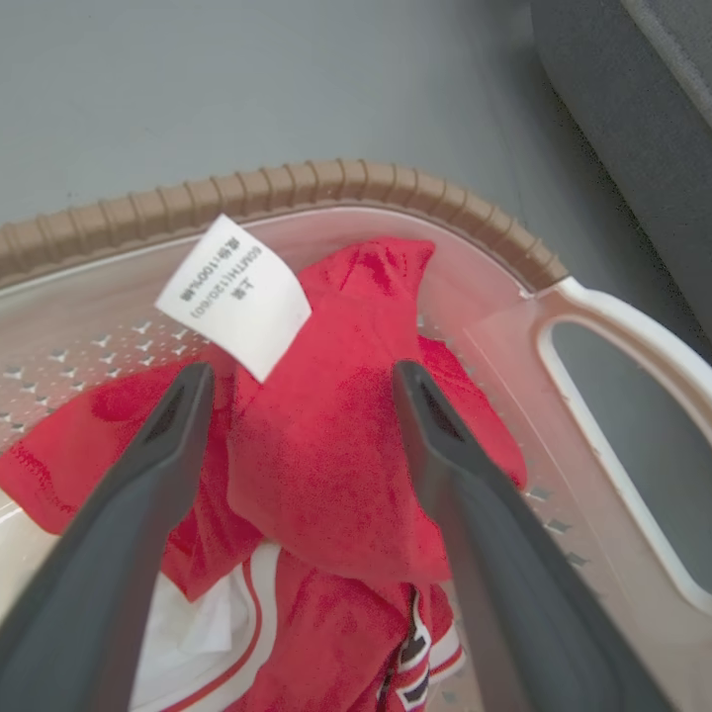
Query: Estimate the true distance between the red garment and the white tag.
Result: 1.7 inches
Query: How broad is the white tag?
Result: 1.1 inches
